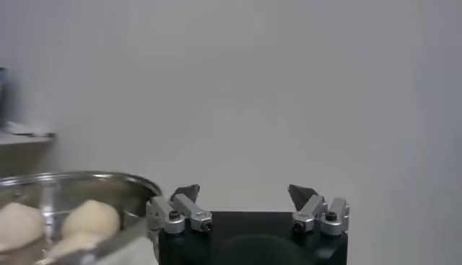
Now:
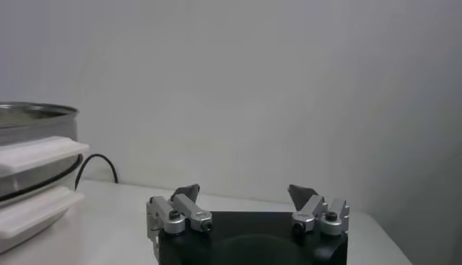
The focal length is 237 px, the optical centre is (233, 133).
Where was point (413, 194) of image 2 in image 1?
out of view
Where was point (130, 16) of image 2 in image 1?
[225, 81]
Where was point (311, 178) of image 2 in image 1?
out of view
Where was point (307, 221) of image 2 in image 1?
on the gripper
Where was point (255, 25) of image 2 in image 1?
[364, 92]
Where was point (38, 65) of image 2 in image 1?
[146, 123]
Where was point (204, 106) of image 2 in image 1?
[297, 179]
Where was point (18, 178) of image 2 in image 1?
out of view
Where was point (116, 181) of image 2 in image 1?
hidden
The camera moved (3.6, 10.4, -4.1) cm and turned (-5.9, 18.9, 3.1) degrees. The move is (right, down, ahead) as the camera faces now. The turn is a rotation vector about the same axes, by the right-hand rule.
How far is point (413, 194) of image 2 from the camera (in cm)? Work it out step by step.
Match in image 1: out of view, so can't triangulate
Depth by eye ≈ 52.6 cm
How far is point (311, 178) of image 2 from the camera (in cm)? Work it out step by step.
Match in image 1: out of view, so can't triangulate
Depth by eye ≈ 55.3 cm
